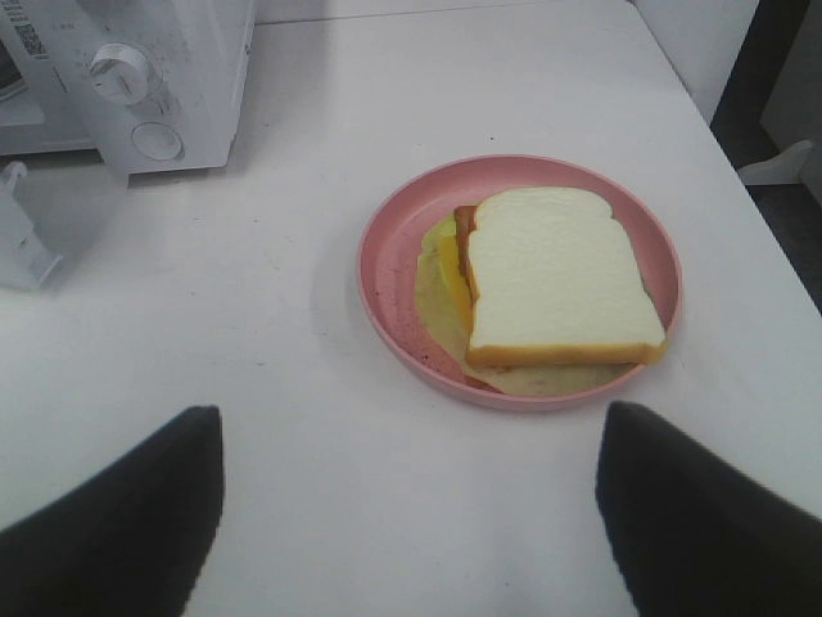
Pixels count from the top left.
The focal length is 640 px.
Question: What's the actual width across the round button at [156, 140]? Write numbers in words.
Answer: Four centimetres

Question: Quick check: how far is the round button at [156, 140] from the pink plate at [389, 247]? Write numbers in words.
Answer: Twenty centimetres

